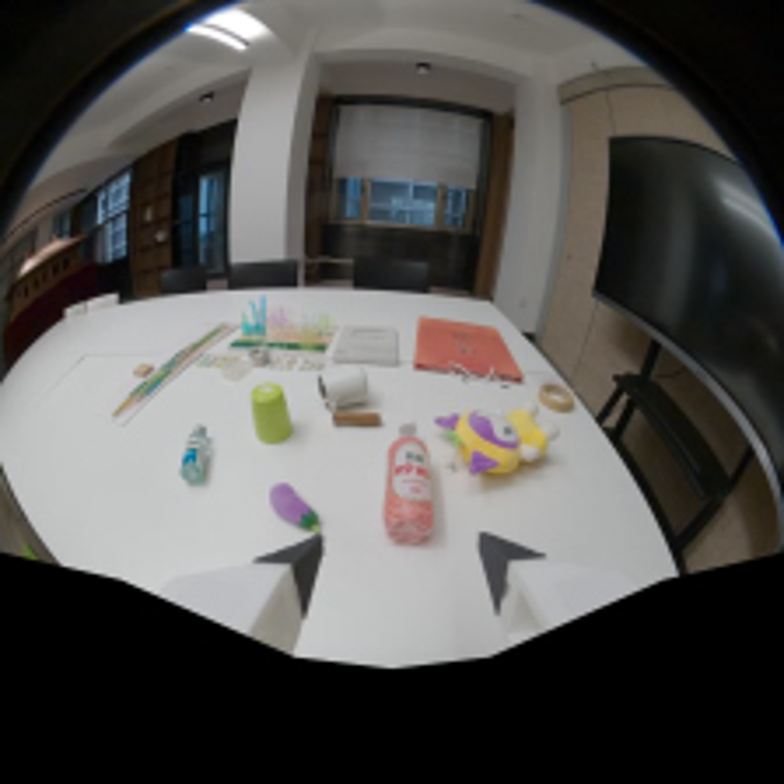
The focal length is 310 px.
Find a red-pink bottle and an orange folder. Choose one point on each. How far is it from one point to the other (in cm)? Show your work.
Red-pink bottle: pixel (411, 484), depth ≈ 38.2 cm
Orange folder: pixel (467, 348), depth ≈ 88.6 cm
Gap in the image plane ≈ 32.2 cm
Depth gap = 88.6 − 38.2 = 50.4 cm
Straight-line distance = √(gap in the image plane² + depth gap²) = √(32.2² + 50.4²) = 59.8 cm
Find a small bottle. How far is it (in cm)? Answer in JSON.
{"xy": [197, 456], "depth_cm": 41.5}
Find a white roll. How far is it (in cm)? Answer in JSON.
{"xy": [344, 386], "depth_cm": 57.6}
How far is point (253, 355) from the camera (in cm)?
73.1
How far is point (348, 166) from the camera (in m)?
3.702
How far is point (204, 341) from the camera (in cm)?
84.7
